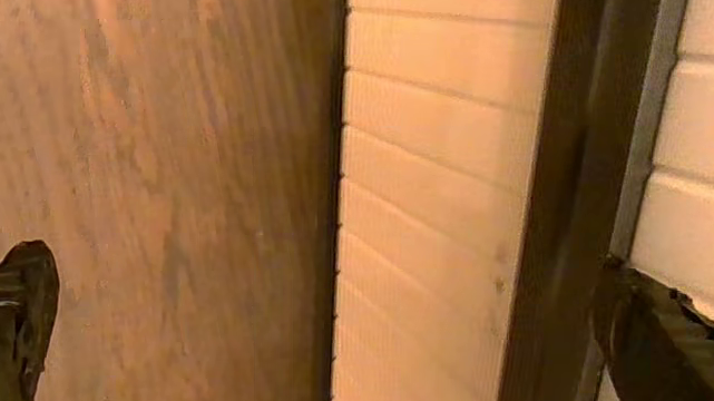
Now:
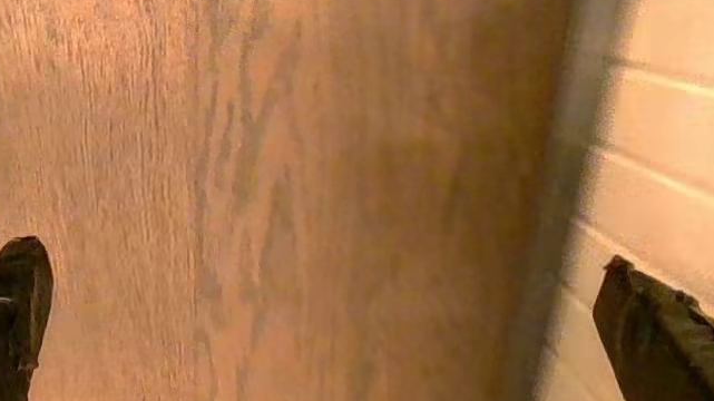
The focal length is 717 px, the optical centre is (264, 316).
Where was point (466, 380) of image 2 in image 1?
out of view
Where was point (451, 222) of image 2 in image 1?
[178, 290]
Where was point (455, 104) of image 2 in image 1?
[153, 157]
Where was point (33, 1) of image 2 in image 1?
out of view
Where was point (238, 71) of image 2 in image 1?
out of view
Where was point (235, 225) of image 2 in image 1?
out of view
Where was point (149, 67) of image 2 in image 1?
out of view
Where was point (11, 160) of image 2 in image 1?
out of view
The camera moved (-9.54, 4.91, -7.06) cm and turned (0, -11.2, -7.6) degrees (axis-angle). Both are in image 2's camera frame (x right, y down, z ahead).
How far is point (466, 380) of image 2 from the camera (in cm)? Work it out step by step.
Match in image 1: out of view, so can't triangulate
Depth ≈ 55.5 cm
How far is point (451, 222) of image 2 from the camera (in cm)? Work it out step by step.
Match in image 1: (178, 290)
Lens distortion: small
With the camera's turn undone = (178, 290) rotated by (0, 11.2, 7.6) degrees = (322, 288)
Disparity in x = 322 − 451 = -129 px
Pixels from centre = 322 − 264 = 58 px
Depth = (focal length × move right − pixels from centre × move ahead) ÷ disparity = (717 × (-9.54) − 58 × (-7.06)) ÷ (-129) = (-6840.18 − (-409.48)) ÷ (-129) = -6430.7 ÷ (-129) = 49.9 cm
